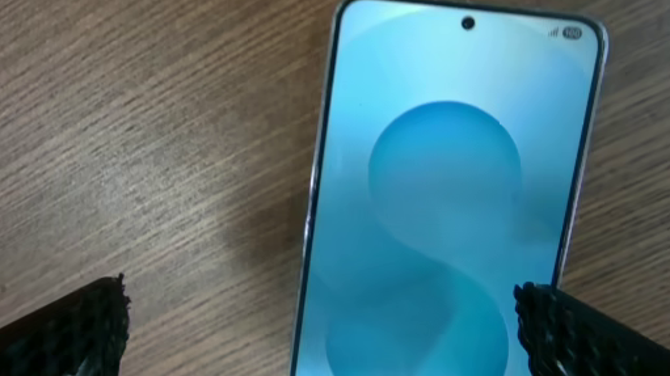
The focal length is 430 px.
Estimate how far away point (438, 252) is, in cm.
11.8
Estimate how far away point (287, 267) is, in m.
0.131
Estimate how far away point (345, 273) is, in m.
0.121
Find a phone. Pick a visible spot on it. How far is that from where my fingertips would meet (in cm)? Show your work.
Where the fingertips would meet: at (328, 302), depth ≈ 9.5 cm
Phone: at (464, 79), depth ≈ 11.1 cm
Forward = object depth − fingertip depth = 11.1 − 9.5 = 1.6 cm
Right of the fingertips ≈ 3.5 cm
Down from the fingertips ≈ -5.3 cm
Total distance = √(forward² + right² + down²) = √(1.6² + 3.5² + (-5.3)²) = 6.5 cm
